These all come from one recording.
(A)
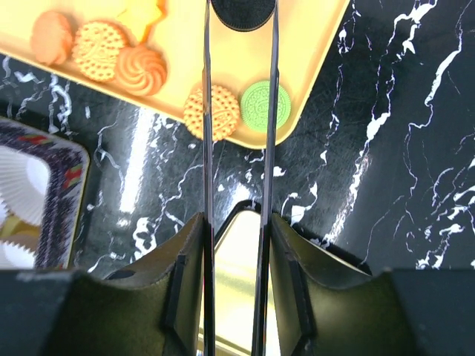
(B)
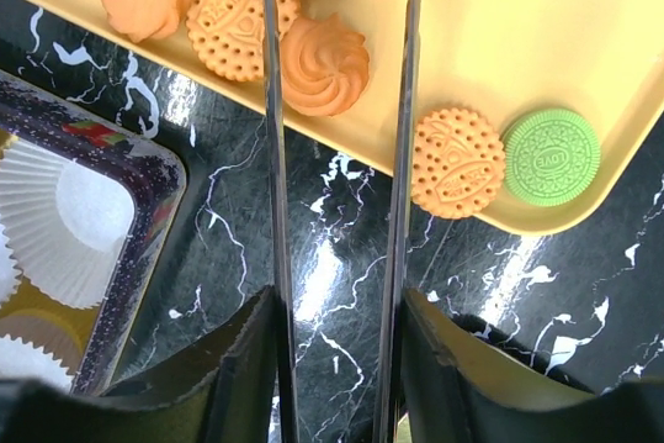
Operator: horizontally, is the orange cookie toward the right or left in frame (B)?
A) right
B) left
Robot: A)
